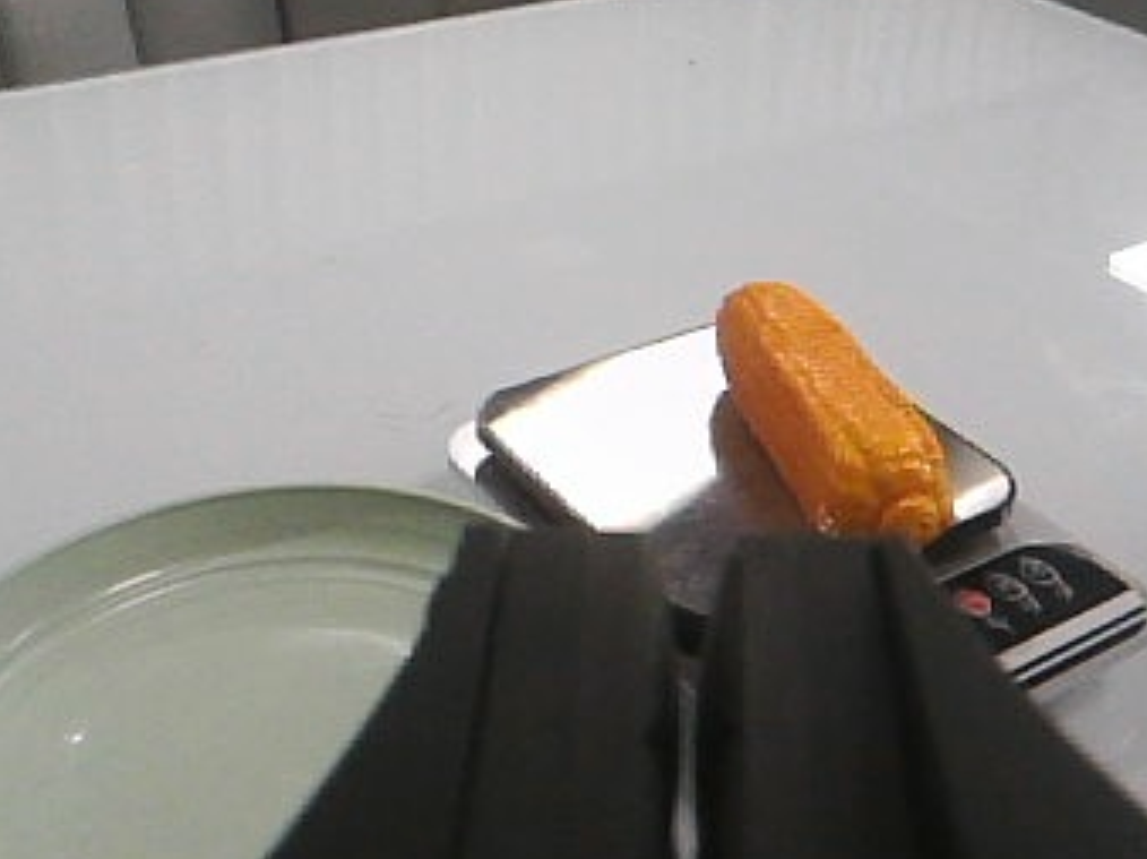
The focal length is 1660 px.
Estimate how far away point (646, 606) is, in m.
0.101
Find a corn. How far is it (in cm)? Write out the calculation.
Position in the image: (860, 456)
Endpoints: (767, 456), (891, 379)
Apparent span = √((891 - 767)² + (456 - 379)²) = 146 px
Actual span ≈ 4.5 cm
Distance from the camera = focal length × actual span / apparent span = 1660 × 4.5 / 146 = 51.2 cm
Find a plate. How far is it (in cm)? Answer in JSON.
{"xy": [120, 724], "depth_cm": 45.7}
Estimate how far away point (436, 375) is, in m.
0.648
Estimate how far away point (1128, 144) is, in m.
0.905
